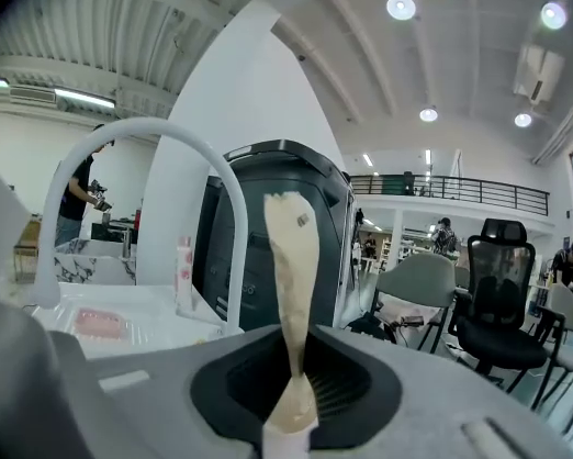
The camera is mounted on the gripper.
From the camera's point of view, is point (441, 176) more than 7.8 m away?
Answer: No.
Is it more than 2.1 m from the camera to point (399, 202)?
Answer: Yes.
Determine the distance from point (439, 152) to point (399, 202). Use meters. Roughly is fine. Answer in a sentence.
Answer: A string stretched from point (439, 152) to point (399, 202) would measure 2.2 m.
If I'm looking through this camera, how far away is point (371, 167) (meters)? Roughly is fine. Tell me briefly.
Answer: Along the camera's viewing axis, point (371, 167) is 5.8 m out.
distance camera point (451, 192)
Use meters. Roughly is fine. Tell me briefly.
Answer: The scene depth at point (451, 192) is 3.6 m.
